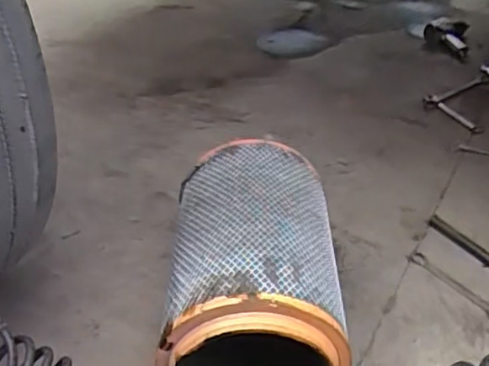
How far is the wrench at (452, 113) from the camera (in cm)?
165.6
